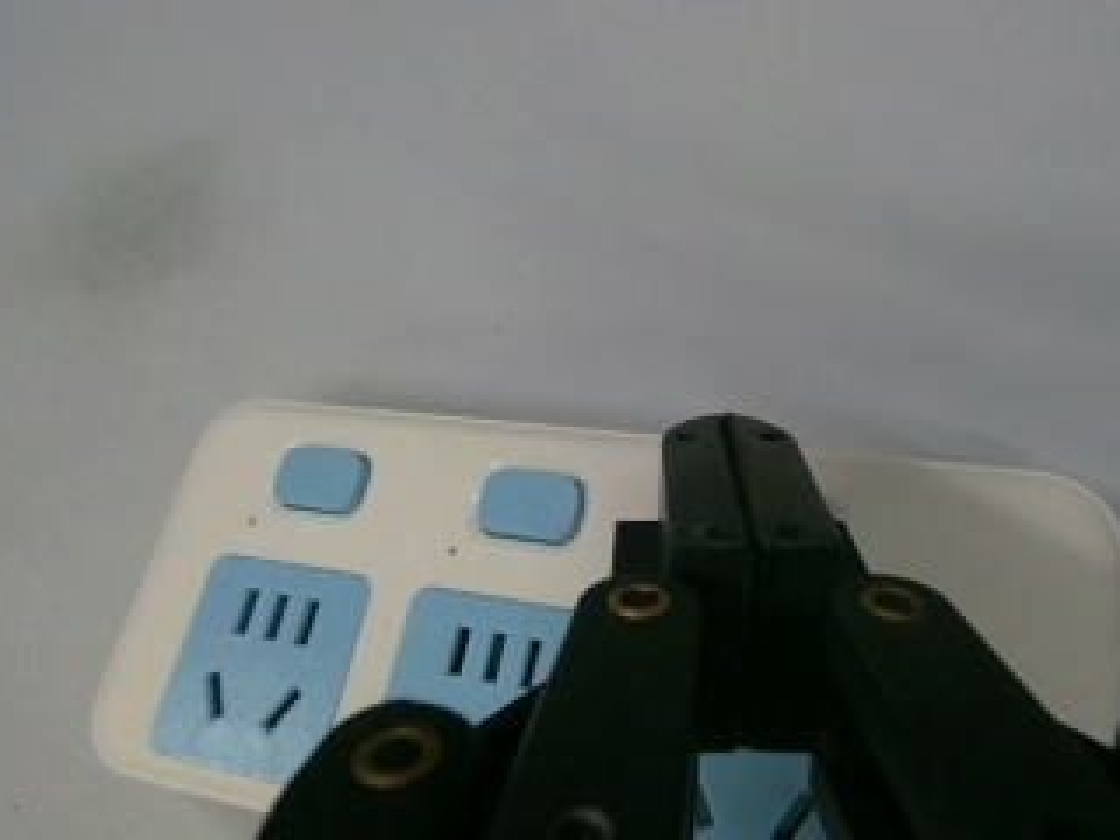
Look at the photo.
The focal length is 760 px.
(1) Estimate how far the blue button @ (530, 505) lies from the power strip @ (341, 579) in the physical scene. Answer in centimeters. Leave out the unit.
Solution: 3.6
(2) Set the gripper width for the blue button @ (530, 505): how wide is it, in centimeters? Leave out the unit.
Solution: 1.2
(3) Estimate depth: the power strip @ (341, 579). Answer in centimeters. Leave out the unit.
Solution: 13.2
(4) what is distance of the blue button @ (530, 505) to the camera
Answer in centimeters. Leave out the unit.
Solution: 12.9
